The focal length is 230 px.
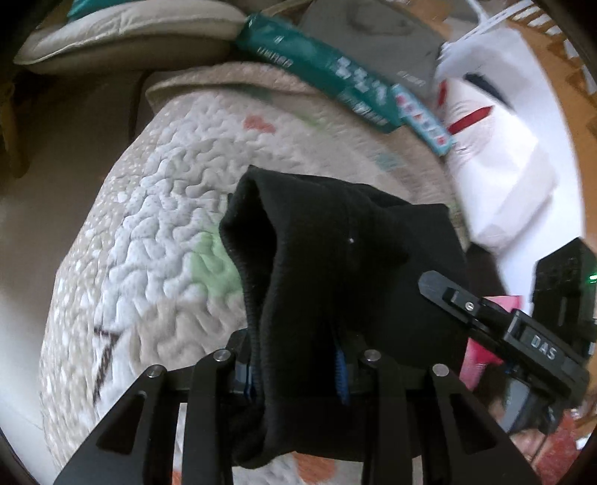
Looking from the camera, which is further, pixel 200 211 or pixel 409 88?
pixel 409 88

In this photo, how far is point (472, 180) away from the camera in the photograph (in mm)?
430

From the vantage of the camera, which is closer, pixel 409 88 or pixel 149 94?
pixel 149 94

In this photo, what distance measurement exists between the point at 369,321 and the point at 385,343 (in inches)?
0.66

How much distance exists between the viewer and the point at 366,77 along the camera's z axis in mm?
337

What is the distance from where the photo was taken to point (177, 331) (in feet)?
0.432

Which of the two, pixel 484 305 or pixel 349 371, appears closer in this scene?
pixel 349 371

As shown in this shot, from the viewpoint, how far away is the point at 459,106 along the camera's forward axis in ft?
1.251

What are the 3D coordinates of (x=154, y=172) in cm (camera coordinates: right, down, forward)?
(-12.9, -7.0, 16.9)

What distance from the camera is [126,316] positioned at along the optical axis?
0.119m

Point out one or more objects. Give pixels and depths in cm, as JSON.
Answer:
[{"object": "black pants", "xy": [335, 261], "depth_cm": 9.4}]

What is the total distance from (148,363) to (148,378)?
0.078 metres

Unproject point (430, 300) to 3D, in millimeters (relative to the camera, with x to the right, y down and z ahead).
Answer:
(79, 29, 118)

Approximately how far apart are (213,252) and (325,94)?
329 mm

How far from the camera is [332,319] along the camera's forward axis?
3.59 inches

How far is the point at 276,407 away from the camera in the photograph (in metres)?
0.064

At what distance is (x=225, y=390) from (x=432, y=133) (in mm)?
617

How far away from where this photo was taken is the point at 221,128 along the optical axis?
0.222 meters
